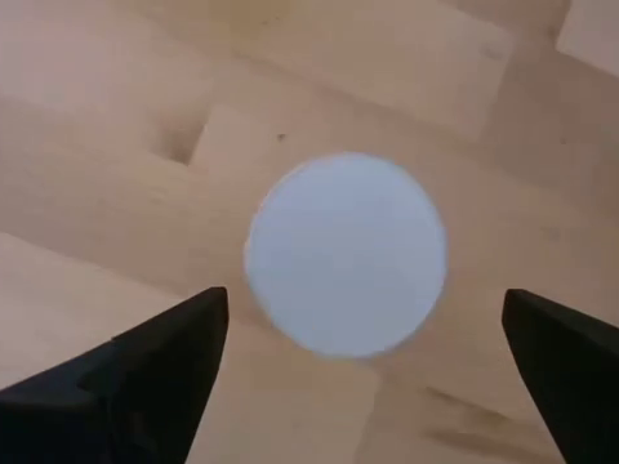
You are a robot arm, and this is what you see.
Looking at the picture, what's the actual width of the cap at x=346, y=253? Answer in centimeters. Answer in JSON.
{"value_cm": 4.4}
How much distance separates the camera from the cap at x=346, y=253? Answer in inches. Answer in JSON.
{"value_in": 3.5}
